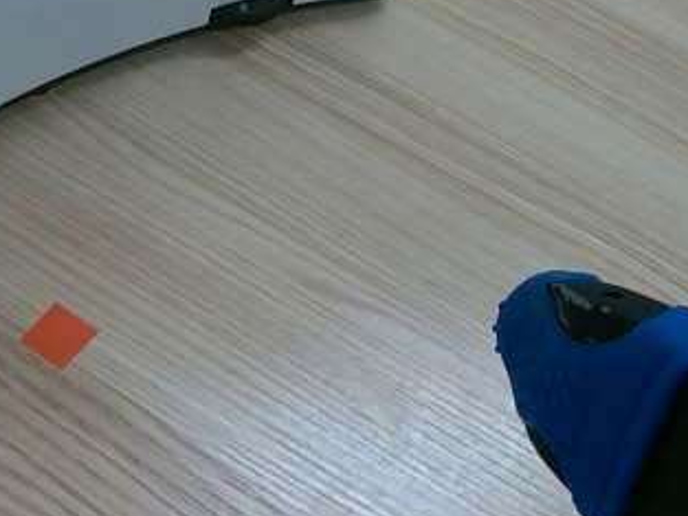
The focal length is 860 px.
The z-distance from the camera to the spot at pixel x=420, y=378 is 32 cm.
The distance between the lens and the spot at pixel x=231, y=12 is 36 cm.
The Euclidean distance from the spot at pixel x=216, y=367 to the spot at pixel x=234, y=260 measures 5 cm.
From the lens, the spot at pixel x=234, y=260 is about 33 cm away.
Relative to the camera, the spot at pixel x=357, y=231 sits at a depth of 35 cm.
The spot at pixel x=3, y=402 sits 27 cm from the camera.
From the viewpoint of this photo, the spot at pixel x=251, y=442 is 29 cm away.
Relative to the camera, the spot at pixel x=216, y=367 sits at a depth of 30 cm.
